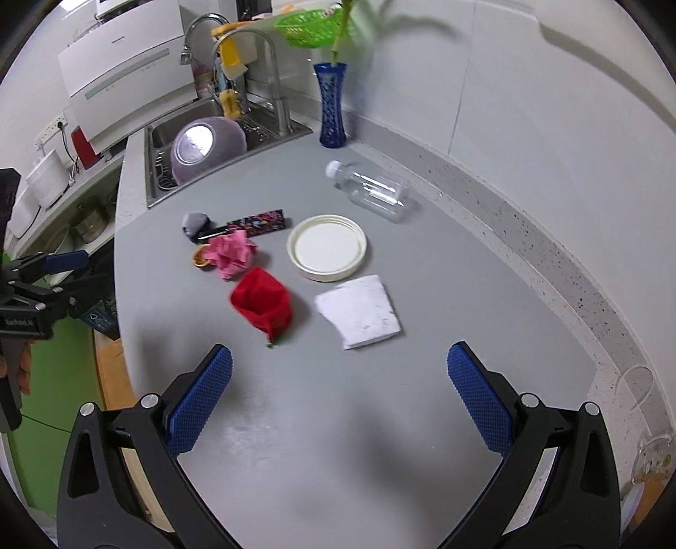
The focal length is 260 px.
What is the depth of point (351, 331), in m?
0.25
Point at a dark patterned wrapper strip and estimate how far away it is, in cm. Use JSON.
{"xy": [257, 223], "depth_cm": 33.3}
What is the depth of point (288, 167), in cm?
44.3
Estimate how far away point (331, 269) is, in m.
0.30
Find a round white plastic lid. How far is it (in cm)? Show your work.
Position in the image: (326, 246)
Edge pixels: (287, 248), (367, 248)
Apparent span = 367 - 287 = 80 px
Actual span: about 9.7 cm
Depth = focal length * actual span / apparent span = 260 * 9.7 / 80 = 31.5 cm
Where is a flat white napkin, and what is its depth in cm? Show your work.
Position in the image: (359, 311)
Edge pixels: (343, 282), (370, 344)
Apparent span = sqrt((370 - 343)^2 + (344 - 282)^2) = 68 px
Actual span: about 7.0 cm
Depth = focal length * actual span / apparent span = 260 * 7.0 / 68 = 26.8 cm
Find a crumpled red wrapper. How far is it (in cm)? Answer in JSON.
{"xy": [262, 303], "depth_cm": 24.1}
